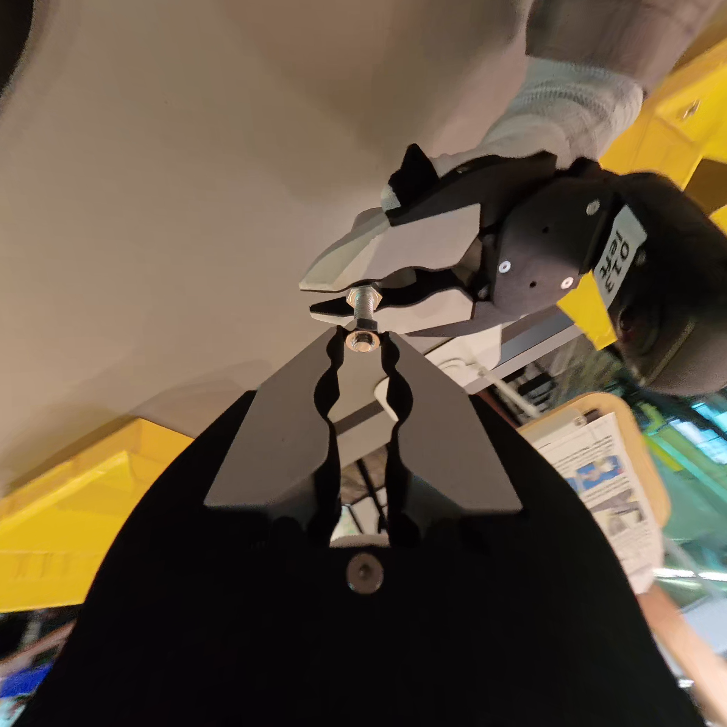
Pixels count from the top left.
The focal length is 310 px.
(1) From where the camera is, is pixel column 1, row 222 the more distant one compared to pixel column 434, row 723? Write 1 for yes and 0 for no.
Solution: 1
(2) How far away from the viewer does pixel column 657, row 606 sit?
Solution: 1.84 metres
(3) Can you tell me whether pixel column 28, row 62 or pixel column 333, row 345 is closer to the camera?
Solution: Pixel column 333, row 345
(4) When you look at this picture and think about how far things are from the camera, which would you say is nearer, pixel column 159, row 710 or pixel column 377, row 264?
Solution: Pixel column 159, row 710
